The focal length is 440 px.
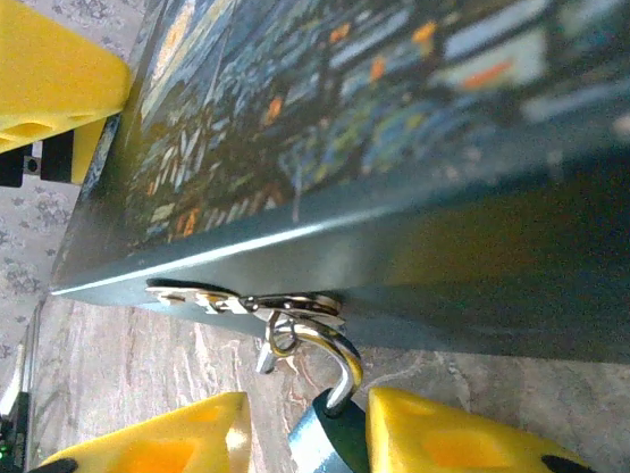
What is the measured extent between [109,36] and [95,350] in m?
0.47

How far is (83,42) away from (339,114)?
121mm

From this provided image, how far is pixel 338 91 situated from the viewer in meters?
0.04

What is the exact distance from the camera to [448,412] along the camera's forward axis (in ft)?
0.25

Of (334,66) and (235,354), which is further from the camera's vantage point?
(235,354)

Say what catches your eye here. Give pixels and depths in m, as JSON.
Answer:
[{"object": "metal hasp", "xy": [245, 301], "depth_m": 0.070}, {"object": "small teal-blue padlock", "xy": [330, 458], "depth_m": 0.088}]

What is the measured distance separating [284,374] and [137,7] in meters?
0.64

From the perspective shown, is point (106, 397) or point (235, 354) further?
point (106, 397)

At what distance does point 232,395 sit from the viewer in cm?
8.6

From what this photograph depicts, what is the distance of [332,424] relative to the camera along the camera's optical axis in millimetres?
91

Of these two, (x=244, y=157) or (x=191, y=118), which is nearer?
(x=244, y=157)

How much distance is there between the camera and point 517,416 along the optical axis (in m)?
0.09

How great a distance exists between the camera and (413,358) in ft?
0.37

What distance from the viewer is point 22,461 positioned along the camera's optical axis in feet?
1.30

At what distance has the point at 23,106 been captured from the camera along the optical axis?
117 mm

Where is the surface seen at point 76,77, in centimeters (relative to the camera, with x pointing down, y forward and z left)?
(-4.5, 12.5, 6.8)

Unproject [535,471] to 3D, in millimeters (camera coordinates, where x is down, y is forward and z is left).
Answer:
(32, 60, -30)

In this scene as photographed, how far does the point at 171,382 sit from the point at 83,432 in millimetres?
131
